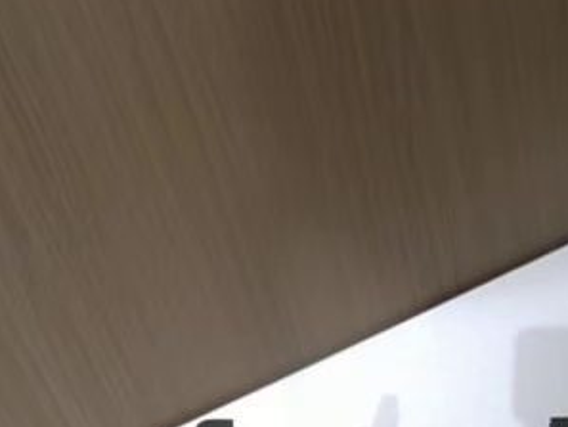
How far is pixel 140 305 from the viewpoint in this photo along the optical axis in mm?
372

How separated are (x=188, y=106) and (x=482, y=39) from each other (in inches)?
6.34

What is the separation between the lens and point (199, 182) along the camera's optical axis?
0.365 metres

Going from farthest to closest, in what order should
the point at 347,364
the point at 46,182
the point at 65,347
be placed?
the point at 347,364 → the point at 65,347 → the point at 46,182

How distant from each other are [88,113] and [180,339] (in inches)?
4.71

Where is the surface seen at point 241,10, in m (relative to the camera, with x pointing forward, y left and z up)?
(0.350, 0.018, 0.090)

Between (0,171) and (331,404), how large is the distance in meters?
0.187

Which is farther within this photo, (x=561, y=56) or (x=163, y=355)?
(x=561, y=56)

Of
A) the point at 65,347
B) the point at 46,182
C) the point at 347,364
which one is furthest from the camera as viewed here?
the point at 347,364

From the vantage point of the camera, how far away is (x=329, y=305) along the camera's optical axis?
1.348 feet

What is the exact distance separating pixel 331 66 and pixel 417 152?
69mm

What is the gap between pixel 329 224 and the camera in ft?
1.301

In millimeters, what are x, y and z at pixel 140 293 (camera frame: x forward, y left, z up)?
(370, 68, -39)

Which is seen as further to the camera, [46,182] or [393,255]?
[393,255]

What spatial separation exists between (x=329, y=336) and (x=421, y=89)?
0.466ft

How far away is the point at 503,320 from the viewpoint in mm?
403

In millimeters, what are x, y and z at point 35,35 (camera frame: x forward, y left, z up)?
(322, 99, 71)

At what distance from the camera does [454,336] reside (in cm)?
40.4

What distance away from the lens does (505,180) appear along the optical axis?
1.419 ft

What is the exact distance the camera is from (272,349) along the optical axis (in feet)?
1.329

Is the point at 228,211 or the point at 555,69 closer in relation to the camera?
the point at 228,211

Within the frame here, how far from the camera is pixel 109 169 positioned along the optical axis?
13.71 inches

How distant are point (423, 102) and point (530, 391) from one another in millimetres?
158
